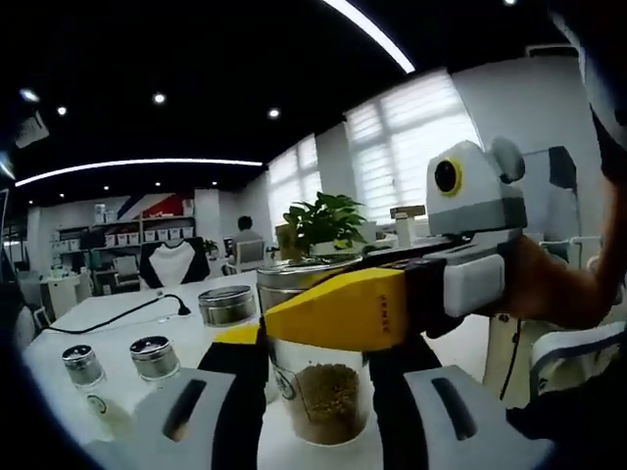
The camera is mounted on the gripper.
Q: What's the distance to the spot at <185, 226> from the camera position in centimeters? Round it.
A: 412 centimeters.
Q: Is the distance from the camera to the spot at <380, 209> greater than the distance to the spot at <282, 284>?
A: Yes.
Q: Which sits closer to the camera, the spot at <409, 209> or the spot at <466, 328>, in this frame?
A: The spot at <466, 328>.
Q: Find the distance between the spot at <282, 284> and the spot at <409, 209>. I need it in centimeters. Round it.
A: 174 centimeters.
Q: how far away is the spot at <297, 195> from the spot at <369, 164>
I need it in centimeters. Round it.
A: 158 centimeters.
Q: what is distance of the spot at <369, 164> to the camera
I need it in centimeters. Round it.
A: 253 centimeters.
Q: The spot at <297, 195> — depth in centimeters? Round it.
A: 368 centimeters.
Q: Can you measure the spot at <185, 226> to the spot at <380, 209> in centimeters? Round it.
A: 426 centimeters.
